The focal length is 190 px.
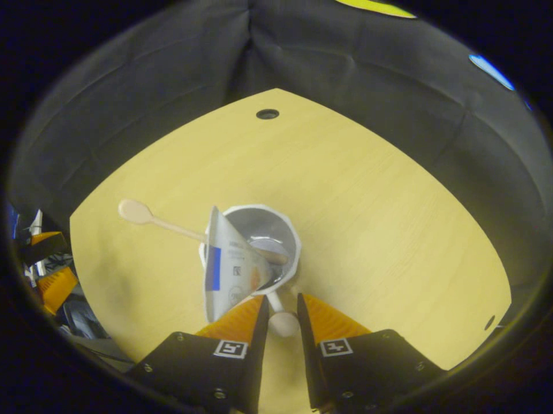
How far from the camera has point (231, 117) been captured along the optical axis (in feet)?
1.42

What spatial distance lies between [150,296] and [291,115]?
1.790 ft

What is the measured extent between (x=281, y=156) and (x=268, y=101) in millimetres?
281

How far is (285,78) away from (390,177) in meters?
0.58

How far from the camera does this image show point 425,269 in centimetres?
21.4

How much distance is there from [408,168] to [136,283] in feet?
1.98

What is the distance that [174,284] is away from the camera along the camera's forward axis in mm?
235

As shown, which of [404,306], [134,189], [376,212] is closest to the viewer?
[404,306]

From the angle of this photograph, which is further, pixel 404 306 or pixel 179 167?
pixel 179 167

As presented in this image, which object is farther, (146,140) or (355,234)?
(146,140)

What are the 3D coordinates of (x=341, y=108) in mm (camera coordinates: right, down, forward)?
(191, -338, 454)

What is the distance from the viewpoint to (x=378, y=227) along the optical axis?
263 millimetres

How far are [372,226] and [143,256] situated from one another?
15.58 inches

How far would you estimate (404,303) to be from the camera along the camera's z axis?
0.635 ft

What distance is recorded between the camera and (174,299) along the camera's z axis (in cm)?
22.4

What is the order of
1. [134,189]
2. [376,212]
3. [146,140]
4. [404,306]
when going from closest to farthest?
[404,306] < [376,212] < [134,189] < [146,140]

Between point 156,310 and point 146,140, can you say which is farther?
point 146,140

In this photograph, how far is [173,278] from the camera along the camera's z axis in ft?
0.79

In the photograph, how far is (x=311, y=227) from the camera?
10.78 inches

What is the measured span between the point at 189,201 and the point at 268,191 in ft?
0.48

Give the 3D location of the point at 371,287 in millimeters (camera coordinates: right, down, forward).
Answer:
(135, 132, 216)

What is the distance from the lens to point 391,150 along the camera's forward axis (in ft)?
1.15

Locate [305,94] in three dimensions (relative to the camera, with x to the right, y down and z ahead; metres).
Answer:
(0.094, -0.449, 0.530)
